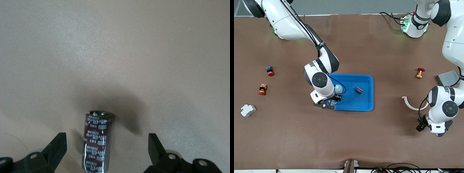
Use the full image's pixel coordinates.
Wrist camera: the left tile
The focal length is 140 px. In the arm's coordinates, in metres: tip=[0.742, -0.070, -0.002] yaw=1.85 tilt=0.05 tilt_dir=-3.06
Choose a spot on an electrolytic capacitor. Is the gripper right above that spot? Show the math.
Electrolytic capacitor: at (96, 140)
Spot straight below the gripper: (107, 140)
Gap right in the picture ≈ -0.010 m
Gap up in the picture ≈ 0.010 m
Picture right, in the arm's axes = (cos(yaw), sin(yaw)) = (cos(1.85), sin(1.85)) = (-0.276, 0.961)
Picture up, in the arm's axes = (-sin(yaw), cos(yaw)) = (-0.961, -0.276)
Move = gap right × picture right + gap up × picture up = -0.010 × (-0.276, 0.961) + 0.010 × (-0.961, -0.276) = (-0.007, -0.012) m
Target = tip + move = (0.742, -0.070) + (-0.007, -0.012) = (0.735, -0.082) m
Distance to move = √((-0.007)² + (-0.012)²) = 0.014 m
Lined up (within 0.02 m)? 0.014 < 0.02, so yes
